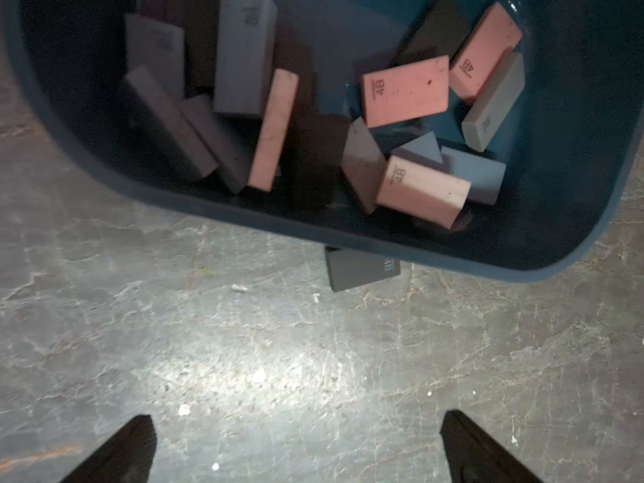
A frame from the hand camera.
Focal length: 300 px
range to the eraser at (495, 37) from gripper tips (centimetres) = 21.7
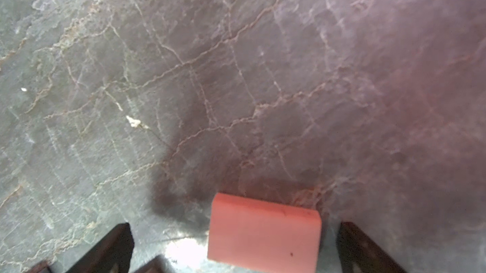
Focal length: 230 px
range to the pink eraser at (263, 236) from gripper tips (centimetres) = 1.2
